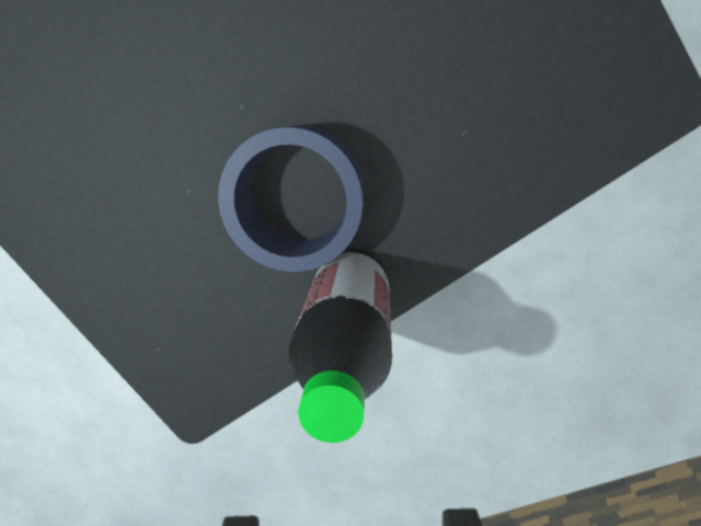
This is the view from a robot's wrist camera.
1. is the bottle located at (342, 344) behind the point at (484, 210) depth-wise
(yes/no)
no
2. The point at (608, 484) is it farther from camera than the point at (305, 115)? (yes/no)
yes
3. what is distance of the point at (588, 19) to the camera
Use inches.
13.0
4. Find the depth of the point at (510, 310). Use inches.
15.6
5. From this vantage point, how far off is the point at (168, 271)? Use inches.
15.8
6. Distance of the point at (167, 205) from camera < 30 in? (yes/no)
yes
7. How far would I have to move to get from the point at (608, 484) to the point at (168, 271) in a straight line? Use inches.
56.6
